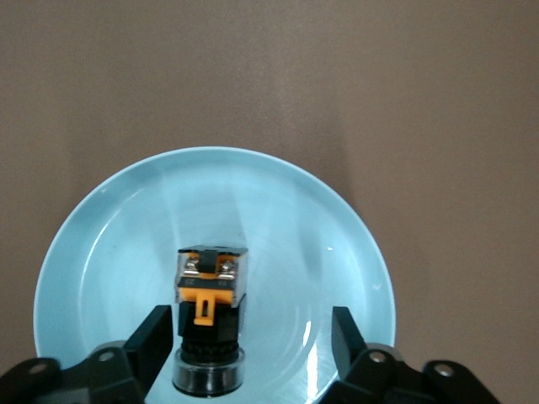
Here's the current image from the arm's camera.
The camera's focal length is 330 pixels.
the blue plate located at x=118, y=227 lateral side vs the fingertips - left
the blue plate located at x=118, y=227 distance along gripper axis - 0.6 in
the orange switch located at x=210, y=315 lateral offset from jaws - left: 0.7 in
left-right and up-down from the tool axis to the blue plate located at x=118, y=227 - left: 2.9 in, then up: 1.9 in
